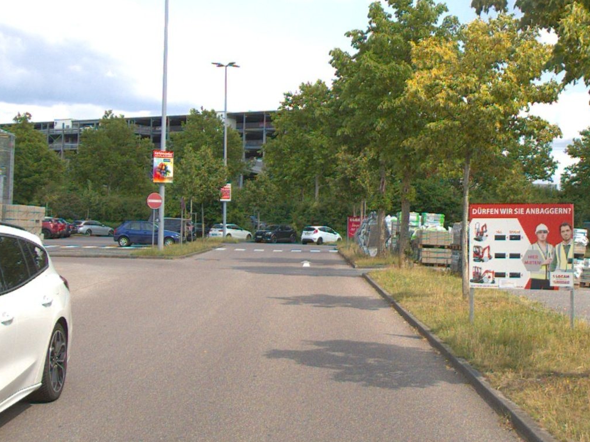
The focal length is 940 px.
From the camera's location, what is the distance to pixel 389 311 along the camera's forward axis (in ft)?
54.5

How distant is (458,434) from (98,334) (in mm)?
7092

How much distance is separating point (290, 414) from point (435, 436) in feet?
4.19

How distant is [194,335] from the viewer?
41.8 feet

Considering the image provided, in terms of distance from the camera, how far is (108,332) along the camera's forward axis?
12982 mm

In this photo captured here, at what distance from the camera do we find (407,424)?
7.16 metres

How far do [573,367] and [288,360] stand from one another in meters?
3.12

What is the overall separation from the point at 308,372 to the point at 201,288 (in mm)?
12583

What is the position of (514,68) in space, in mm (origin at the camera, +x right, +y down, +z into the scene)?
(3645, -2404, 15468)

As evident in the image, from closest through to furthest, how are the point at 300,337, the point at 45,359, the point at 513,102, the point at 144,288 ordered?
the point at 45,359
the point at 300,337
the point at 513,102
the point at 144,288

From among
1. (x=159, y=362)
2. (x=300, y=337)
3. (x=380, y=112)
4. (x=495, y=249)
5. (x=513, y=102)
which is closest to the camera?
(x=159, y=362)

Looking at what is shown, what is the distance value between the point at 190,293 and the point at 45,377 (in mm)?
12410

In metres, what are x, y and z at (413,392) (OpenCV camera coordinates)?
(1.08, 1.50, 8.59)

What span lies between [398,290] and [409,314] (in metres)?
4.41

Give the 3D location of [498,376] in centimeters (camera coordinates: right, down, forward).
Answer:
(192, 140, 880)

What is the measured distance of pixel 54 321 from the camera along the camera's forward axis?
7711 mm

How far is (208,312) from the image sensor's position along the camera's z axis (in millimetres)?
15984

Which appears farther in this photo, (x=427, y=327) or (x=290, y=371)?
(x=427, y=327)

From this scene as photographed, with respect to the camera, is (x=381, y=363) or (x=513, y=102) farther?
(x=513, y=102)

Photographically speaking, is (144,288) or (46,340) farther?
(144,288)

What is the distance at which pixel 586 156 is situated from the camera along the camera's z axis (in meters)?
77.5

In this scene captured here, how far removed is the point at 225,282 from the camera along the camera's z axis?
24.2 meters

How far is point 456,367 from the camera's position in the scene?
390 inches
